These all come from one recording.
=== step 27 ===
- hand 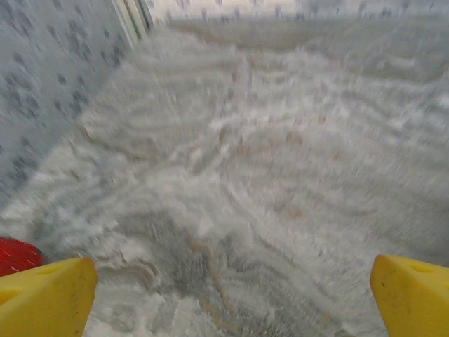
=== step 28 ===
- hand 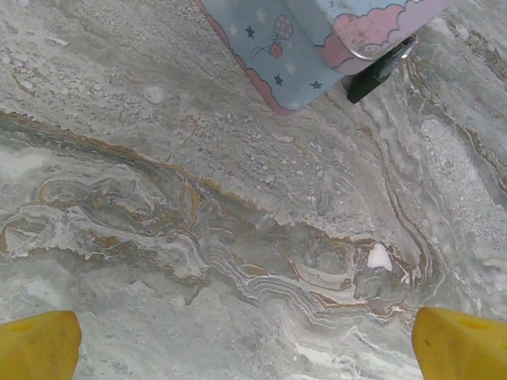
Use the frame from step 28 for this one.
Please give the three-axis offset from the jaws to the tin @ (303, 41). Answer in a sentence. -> The move is 1.1 inches right, 2.9 inches up and 4.3 inches forward.
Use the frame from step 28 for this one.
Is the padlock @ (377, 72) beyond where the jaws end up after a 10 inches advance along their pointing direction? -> no
